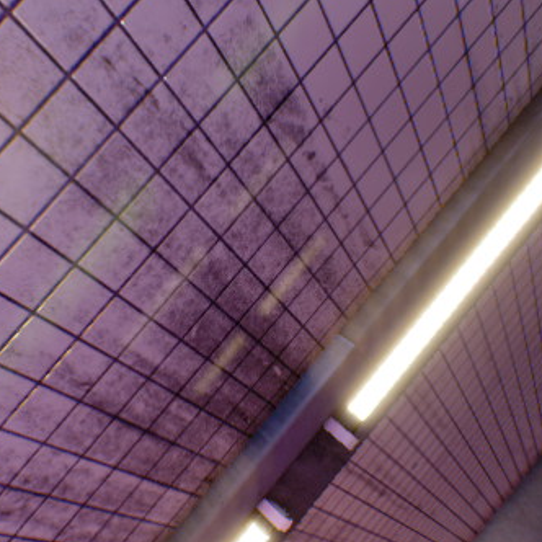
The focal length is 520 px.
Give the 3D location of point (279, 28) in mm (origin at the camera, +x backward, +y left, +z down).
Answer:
(-1217, -16, -553)

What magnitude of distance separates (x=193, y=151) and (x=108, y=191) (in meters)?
0.22

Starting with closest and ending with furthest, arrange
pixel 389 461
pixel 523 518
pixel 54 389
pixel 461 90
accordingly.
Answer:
pixel 54 389 → pixel 461 90 → pixel 389 461 → pixel 523 518

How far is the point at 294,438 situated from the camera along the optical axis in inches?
74.7

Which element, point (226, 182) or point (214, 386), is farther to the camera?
point (214, 386)

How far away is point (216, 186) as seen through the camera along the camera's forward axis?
1.29 meters

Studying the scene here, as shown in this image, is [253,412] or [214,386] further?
[253,412]

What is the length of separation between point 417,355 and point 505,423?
206 centimetres

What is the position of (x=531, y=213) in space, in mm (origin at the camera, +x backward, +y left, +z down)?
(-2536, -1203, -266)

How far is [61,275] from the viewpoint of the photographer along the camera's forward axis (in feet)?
3.67

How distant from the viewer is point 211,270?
140cm

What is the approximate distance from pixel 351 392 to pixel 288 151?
1.18 meters

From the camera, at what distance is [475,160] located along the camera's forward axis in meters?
2.04

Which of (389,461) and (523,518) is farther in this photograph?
(523,518)

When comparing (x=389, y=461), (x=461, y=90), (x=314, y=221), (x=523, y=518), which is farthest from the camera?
(x=523, y=518)

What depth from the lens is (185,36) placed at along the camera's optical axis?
3.53 ft

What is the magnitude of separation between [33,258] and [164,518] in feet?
3.71

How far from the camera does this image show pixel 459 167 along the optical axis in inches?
78.1

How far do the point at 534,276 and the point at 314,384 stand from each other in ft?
5.75

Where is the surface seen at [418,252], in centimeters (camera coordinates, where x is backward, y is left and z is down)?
(-197, -54, -7)

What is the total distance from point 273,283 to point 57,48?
0.89m

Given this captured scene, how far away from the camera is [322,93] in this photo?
1.39 m

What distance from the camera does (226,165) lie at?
4.21 feet
